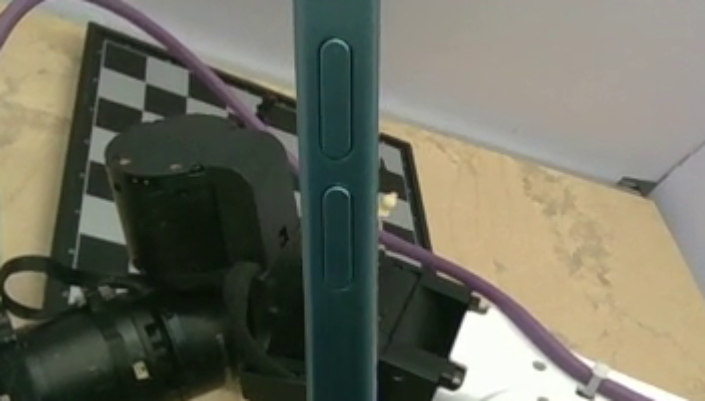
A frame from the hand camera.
depth to pixel (13, 389): 13.0 in
range to pixel (685, 147): 43.8 in
farther from viewpoint pixel (111, 131) vs pixel (439, 383): pixel (111, 131)
